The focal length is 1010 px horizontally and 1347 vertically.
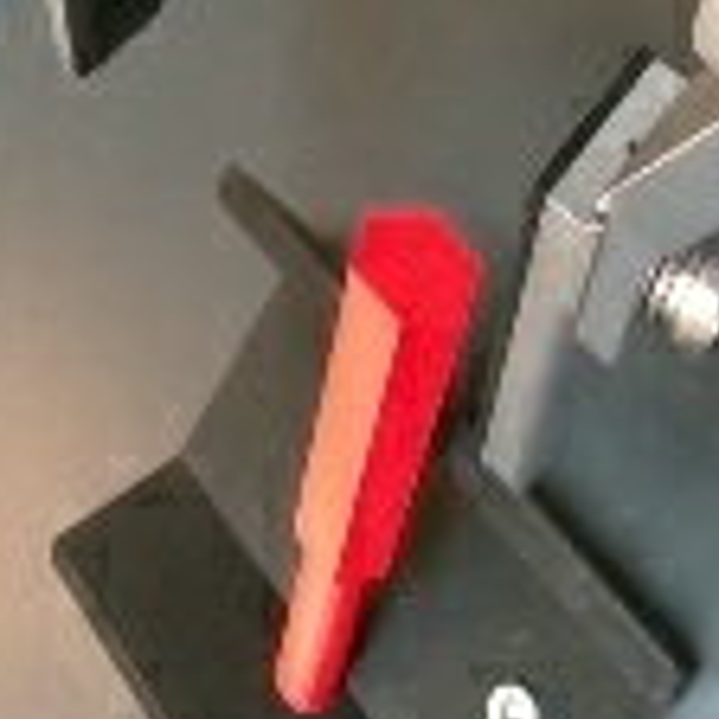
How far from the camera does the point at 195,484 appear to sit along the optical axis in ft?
0.849

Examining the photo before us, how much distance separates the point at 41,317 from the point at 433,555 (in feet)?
0.446

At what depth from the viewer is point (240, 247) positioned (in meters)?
0.273

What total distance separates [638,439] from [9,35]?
0.708 ft

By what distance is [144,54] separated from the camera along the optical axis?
0.964ft

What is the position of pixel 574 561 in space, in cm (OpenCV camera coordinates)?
(3.7, 2.7, 18.1)

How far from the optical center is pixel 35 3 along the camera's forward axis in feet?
1.028

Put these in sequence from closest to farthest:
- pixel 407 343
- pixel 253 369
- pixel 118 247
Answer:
pixel 407 343 → pixel 253 369 → pixel 118 247

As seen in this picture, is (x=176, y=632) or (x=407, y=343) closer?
(x=407, y=343)

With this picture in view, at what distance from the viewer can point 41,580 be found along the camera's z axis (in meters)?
0.283

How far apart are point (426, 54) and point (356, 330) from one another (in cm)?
10.9

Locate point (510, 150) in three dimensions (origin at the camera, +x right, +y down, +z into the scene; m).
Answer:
(0.036, -0.038, 0.248)

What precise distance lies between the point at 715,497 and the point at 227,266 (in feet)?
0.425

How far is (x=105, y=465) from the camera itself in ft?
0.918

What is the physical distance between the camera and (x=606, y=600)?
0.584 ft

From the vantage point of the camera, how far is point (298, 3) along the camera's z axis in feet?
0.906

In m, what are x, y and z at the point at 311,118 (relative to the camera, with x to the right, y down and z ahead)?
(-0.013, -0.048, 0.270)

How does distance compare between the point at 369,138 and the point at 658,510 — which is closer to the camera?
the point at 658,510

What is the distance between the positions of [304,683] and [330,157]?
0.104m

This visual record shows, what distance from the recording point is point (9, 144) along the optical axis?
310mm

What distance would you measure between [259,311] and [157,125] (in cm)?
5.7

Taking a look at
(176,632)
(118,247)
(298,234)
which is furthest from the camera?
(118,247)
